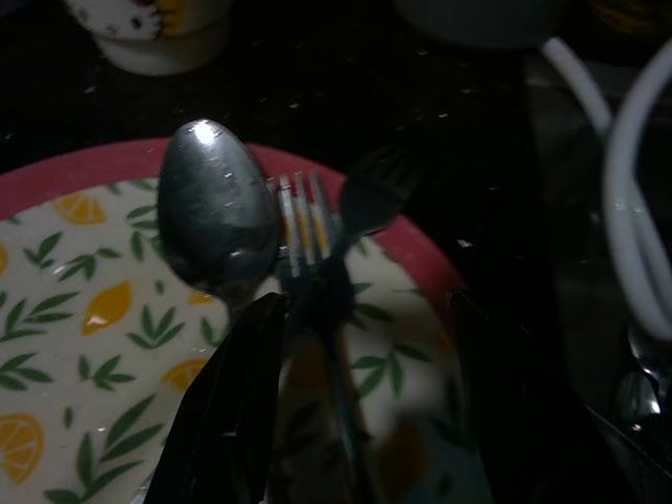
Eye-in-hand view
How far off is the point at (269,267) from whoever took this picture? (in centimeters) Return JSON.
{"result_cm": 14.3}
Looking at this photo, what's the depth of the spoon at (216,216)? (in centimeters) Return JSON.
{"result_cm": 13.8}
Is the distance from the camera to the point at (315,456) smaller than the distance from the camera to the point at (555,127)? Return JSON.
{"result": true}
Checking: how far is the point at (279,335) from my camera right now? (in centimeters) Return JSON.
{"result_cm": 10.4}
What distance separates the point at (303,329) from the camera? (in centimeters) Return JSON.
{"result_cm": 13.3}
Answer this for the image: the point at (190,72) closer to the camera than the point at (349,391)? Return JSON.
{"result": false}
Report the point-to-point distance between the spoon at (216,216) and the point at (303,329). (in centimeters) Return JSON.
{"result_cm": 4.5}
